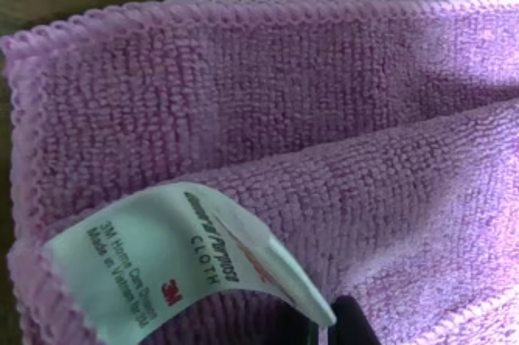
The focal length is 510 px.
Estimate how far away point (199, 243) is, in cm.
8.1
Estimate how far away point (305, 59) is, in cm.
9.8
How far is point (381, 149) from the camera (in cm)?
9.9
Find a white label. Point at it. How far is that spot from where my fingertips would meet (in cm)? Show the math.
Where the fingertips would meet: pixel (314, 321), depth ≈ 9.5 cm
White label: pixel (179, 269), depth ≈ 8.1 cm
Forward = object depth - fingertip depth = 8.1 - 9.5 = -1.4 cm
Right of the fingertips ≈ -2.2 cm
Down from the fingertips ≈ -1.3 cm
Straight-line distance = √(forward² + right² + down²) = √((-1.4)² + (-2.2)² + (-1.3)²) = 2.9 cm
